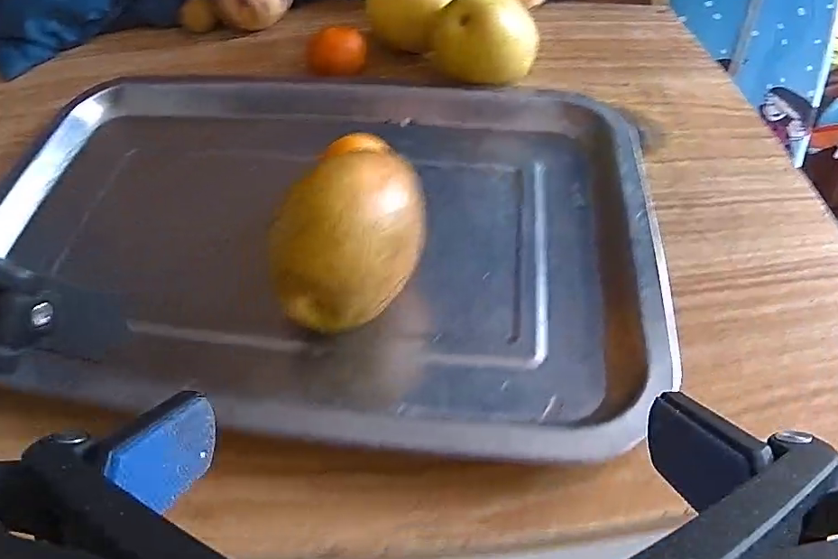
Prompt: Would pulling the blue cloth at (44, 19) to the left bring it closer to the centre of the photo?
(A) yes (B) no
Response: B

Prompt: Pick the item nearer the photo's right edge: the yellow pear or the brownish-yellow oval fruit at (347, 242)?
(A) the yellow pear (B) the brownish-yellow oval fruit
Response: A

Prompt: Which direction would be a mistaken instruction for sliding from the brownish-yellow oval fruit at (347, 242) over to the yellow pear in this image, left or right?
(A) right (B) left
Response: B

